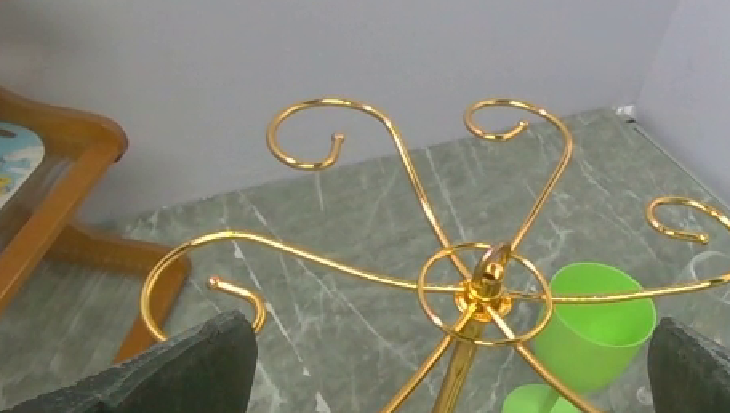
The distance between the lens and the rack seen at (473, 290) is 28.1cm.
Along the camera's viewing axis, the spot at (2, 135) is 57.4cm out.
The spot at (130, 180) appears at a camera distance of 73.0cm.
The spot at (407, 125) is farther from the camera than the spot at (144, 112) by 16.1cm.
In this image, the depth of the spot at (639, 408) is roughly 61.6cm.
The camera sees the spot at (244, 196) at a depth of 78.4cm.
